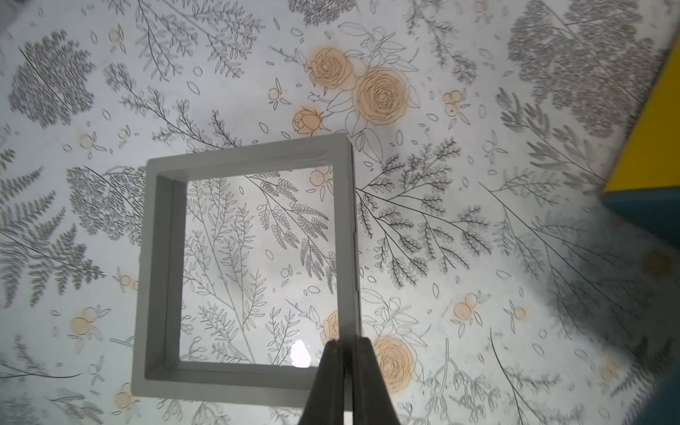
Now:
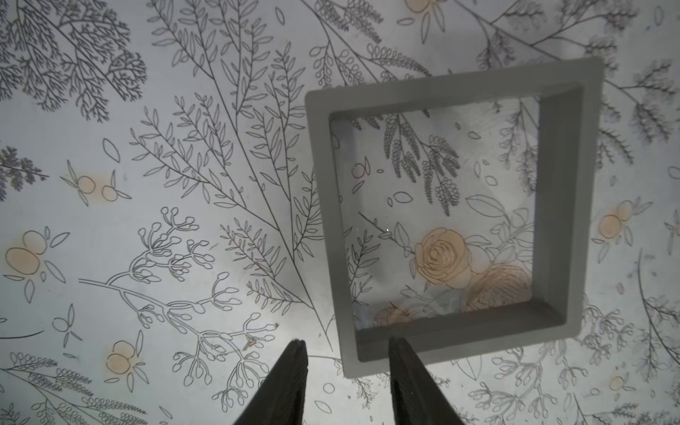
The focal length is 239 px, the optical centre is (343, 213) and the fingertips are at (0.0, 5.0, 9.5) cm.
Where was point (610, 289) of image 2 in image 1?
[473, 359]
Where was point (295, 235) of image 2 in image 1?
[244, 313]
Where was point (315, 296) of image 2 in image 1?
[256, 355]
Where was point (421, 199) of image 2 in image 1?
[326, 291]
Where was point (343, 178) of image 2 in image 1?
[275, 277]
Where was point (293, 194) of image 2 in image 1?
[244, 287]
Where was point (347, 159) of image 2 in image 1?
[278, 266]
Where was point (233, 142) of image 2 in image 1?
[211, 256]
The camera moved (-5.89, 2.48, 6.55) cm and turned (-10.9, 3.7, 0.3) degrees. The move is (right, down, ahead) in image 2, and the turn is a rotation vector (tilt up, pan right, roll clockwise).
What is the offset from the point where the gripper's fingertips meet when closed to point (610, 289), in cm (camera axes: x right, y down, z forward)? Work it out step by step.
Match in image 1: (473, 359)
Lens distortion: small
Without the rotation = (473, 359) rotated by (10.9, -3.7, -0.3) degrees = (444, 299)
Shift in x = 444 − 610 = -166 px
Pixels from centre = 444 − 343 = 101 px
Depth = (focal length × move right − pixels from centre × move ahead) ÷ shift = (239 × (-5.89) − 101 × 6.55) ÷ (-166) = (-1407.71 − 661.55) ÷ (-166) = -2069.26 ÷ (-166) = 12.5 cm
Right of the camera ≈ 14.1 cm
Down from the camera ≈ 3.8 cm
Offset = (right, down, depth) − fingertips = (14.1, 3.8, 12.5) − (0.0, 5.0, 9.5) = (14.1, -1.2, 3.0) cm
If I closed now, would that point be between the fingertips? no
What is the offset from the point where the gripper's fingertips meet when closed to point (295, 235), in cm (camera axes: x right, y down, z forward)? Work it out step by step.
Match in image 1: (244, 313)
Lens distortion: small
Without the rotation = (244, 313) rotated by (10.9, -3.7, -0.3) degrees = (232, 265)
Shift in x = 232 − 295 = -63 px
Pixels from centre = 232 − 343 = -111 px
Depth = (focal length × move right − pixels from centre × move ahead) ÷ shift = (239 × (-5.89) − (-111) × 6.55) ÷ (-63) = (-1407.71 − (-727.05)) ÷ (-63) = -680.66 ÷ (-63) = 10.8 cm
Right of the camera = (x − centre x) × depth ÷ focal length = (295 − 343) × 10.8 ÷ 239 = -2.2 cm
Down from the camera = (y − centre y) × depth ÷ focal length = (235 − 213) × 10.8 ÷ 239 = 1.0 cm
Offset = (right, down, depth) − fingertips = (-2.2, 1.0, 10.8) − (0.0, 5.0, 9.5) = (-2.2, -4.0, 1.3) cm
If I closed now, would that point be between the fingertips? no
